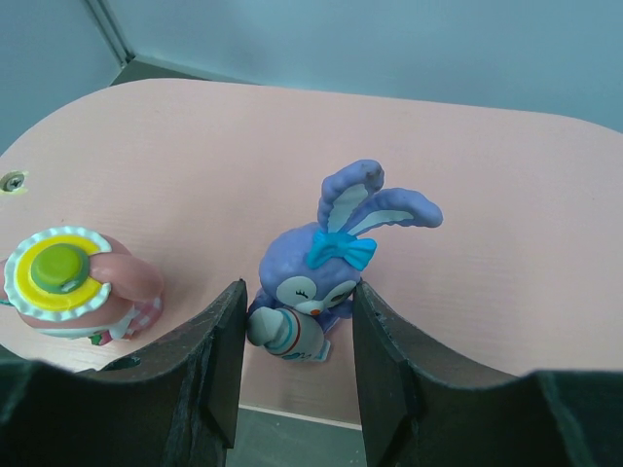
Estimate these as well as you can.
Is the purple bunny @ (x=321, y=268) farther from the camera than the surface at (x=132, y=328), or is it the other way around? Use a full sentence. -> Of the purple bunny @ (x=321, y=268) and the surface at (x=132, y=328), the one with the larger depth is the surface at (x=132, y=328).
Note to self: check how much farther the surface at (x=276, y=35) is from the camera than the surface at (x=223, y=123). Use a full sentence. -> The depth offset of the surface at (x=276, y=35) relative to the surface at (x=223, y=123) is 42.0cm.
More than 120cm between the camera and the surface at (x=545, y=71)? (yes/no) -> no
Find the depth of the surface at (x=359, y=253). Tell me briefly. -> The surface at (x=359, y=253) appears at a camera distance of 12.2cm.
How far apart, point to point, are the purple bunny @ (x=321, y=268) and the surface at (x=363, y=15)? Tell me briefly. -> The purple bunny @ (x=321, y=268) and the surface at (x=363, y=15) are 55.9cm apart.
